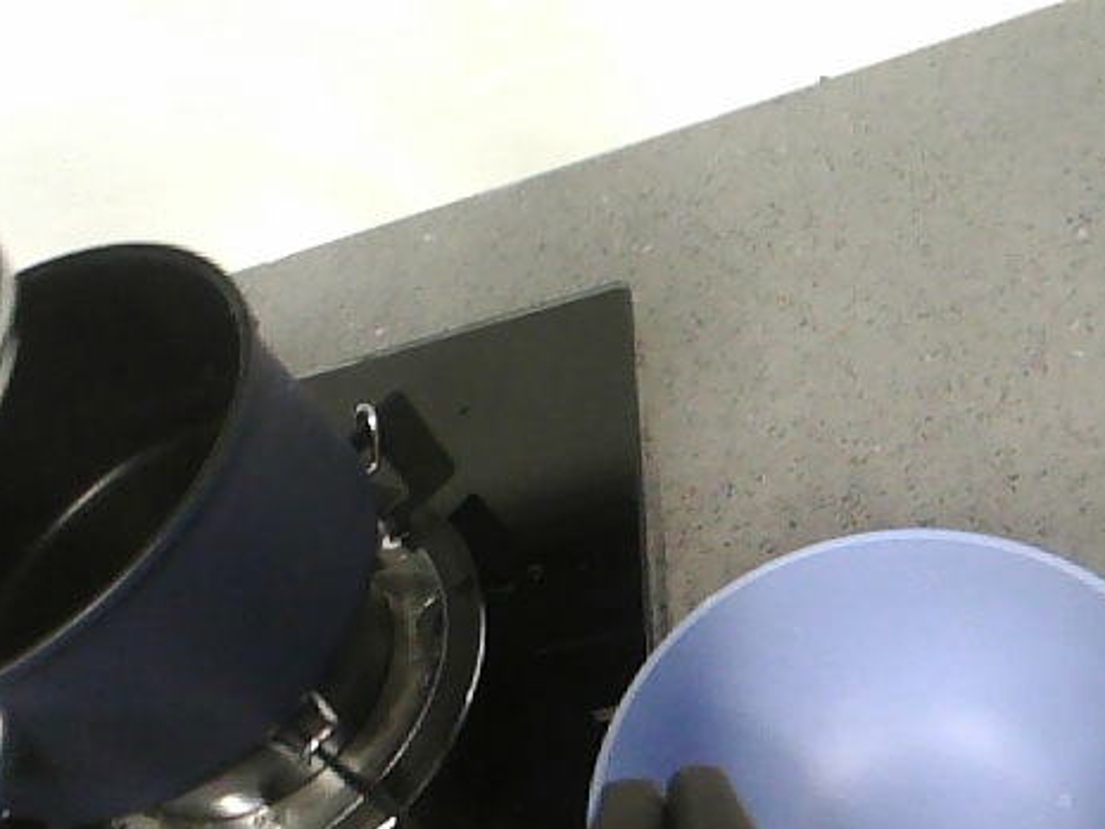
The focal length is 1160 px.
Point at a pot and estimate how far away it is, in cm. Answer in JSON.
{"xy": [134, 428], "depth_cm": 40.5}
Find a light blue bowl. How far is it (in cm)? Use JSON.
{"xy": [975, 749], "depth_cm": 33.4}
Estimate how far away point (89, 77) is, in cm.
52.4
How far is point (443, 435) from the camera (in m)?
0.493
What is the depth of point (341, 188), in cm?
58.5
